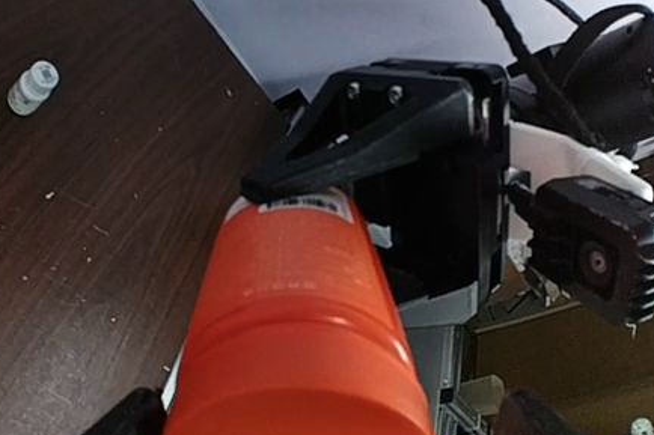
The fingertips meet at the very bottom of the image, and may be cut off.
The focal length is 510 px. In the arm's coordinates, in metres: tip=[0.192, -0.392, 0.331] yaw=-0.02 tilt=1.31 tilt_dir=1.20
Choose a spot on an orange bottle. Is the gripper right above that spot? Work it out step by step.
Orange bottle: at (303, 407)
Where the gripper would land: (334, 421)
Offset right in the image ≈ -0.024 m
Offset up in the image ≈ -0.002 m
Image right, in the arm's axes = (cos(yaw), sin(yaw)) = (cos(-0.02), sin(-0.02)) = (1.000, -0.020)
Image up, in the arm's axes = (-sin(yaw), cos(yaw)) = (0.020, 1.000)
Move = offset right · image right + offset up · image up = -0.024 · (1.000, -0.020) + (-0.002) · (0.020, 1.000) = (-0.024, -0.002) m
New position = tip + move = (0.192, -0.392) + (-0.024, -0.002) = (0.168, -0.394) m
Distance to move = √((-0.024)² + (-0.002)²) = 0.024 m
Lined up (within 0.02 m)? 0.024 ≥ 0.02, so no
